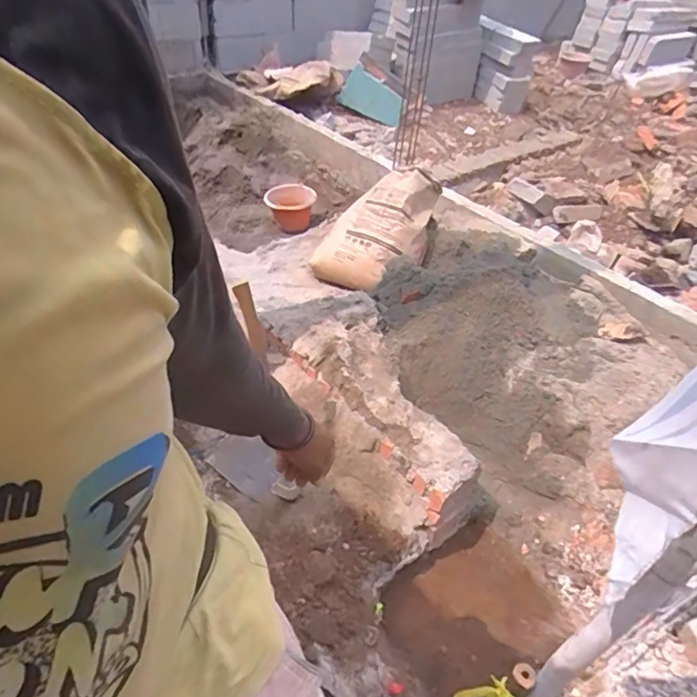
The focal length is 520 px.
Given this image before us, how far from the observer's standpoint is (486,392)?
1638 mm

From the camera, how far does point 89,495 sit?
183mm

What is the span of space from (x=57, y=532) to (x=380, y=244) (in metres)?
1.716

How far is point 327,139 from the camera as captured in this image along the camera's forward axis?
2.594m

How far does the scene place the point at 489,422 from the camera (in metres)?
1.646

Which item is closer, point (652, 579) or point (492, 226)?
point (652, 579)

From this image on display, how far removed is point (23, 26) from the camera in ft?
0.510

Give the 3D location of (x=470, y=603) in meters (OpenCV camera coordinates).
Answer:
(0.341, 0.714, 1.459)

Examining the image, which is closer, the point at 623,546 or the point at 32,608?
the point at 32,608

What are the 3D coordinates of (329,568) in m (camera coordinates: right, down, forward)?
(-0.047, 0.538, 1.273)

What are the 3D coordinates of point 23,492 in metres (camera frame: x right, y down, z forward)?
(-0.102, 0.045, 0.163)

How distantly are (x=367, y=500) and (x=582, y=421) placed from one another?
26.09 inches

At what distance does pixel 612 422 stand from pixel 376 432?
0.669 m

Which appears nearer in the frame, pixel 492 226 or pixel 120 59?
pixel 120 59

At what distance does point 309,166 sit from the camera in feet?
8.923

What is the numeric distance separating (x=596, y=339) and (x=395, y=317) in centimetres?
64.2

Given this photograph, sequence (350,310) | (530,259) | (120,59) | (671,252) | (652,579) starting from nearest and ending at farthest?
(120,59), (652,579), (350,310), (530,259), (671,252)

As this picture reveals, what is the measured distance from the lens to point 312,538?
136.1 centimetres

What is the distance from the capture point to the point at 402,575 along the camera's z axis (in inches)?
56.29

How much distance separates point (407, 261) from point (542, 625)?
3.802 feet

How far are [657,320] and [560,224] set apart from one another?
788 mm

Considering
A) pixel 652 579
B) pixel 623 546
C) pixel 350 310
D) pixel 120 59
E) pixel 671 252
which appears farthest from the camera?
pixel 671 252

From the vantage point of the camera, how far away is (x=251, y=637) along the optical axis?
1.437 ft
